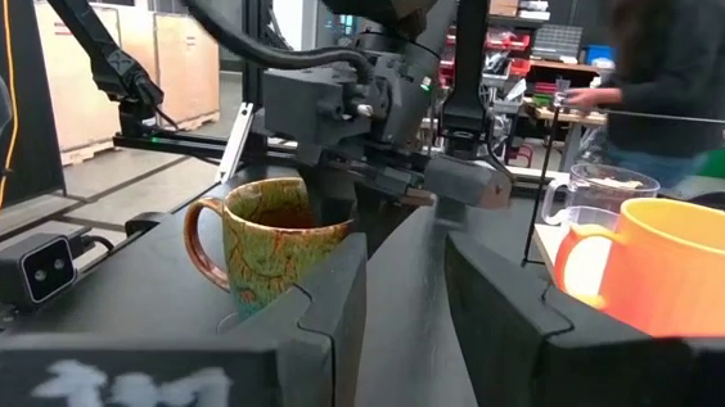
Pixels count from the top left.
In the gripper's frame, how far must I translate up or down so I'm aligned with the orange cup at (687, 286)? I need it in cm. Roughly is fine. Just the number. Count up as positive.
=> -9
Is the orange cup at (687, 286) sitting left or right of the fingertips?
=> right
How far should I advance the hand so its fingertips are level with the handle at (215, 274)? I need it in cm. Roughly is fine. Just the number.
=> 19
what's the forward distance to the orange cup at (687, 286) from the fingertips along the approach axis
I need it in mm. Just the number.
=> 106
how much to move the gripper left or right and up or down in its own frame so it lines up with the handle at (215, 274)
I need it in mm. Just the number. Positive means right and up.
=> (-132, -136)
